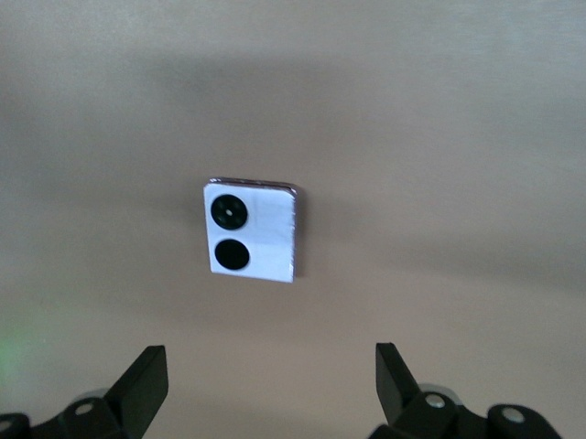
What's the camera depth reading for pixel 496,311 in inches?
11.4
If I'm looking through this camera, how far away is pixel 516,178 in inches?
9.6
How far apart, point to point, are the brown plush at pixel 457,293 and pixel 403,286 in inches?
no brown plush visible
